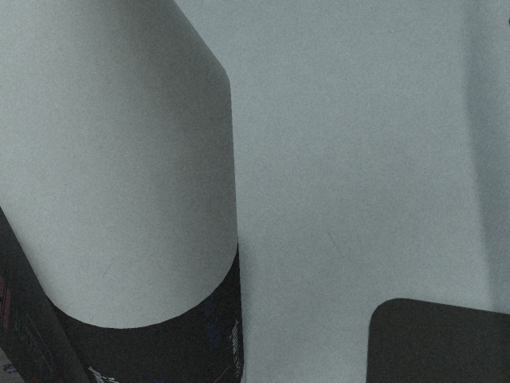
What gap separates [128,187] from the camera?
0.156 meters

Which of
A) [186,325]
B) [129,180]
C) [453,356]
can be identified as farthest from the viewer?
[453,356]

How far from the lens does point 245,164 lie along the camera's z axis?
499mm

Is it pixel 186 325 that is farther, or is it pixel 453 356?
pixel 453 356

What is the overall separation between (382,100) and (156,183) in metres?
0.448

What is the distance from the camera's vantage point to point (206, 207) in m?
0.185

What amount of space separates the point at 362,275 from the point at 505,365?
11.3cm

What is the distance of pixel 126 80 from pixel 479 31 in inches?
24.64

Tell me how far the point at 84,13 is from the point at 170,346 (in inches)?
5.49

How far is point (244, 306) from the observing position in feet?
1.292

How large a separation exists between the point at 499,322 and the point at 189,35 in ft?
1.021

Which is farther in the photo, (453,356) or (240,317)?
(453,356)

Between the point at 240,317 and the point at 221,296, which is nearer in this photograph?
the point at 221,296

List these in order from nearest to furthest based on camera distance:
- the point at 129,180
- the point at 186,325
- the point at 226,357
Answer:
the point at 129,180 → the point at 186,325 → the point at 226,357

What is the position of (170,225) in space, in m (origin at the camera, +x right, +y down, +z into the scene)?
(-0.028, 0.011, 0.175)

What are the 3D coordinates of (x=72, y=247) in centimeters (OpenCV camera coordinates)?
(-5.8, 1.8, 17.3)

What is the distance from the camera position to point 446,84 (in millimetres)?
586

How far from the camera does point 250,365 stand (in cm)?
36.2

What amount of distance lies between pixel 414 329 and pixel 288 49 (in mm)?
385

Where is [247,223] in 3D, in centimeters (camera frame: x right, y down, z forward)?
(-0.6, 2.7, 44.9)

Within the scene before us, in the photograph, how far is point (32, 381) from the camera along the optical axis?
23.5 cm

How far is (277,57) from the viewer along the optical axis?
24.69 inches

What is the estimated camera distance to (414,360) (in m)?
0.352
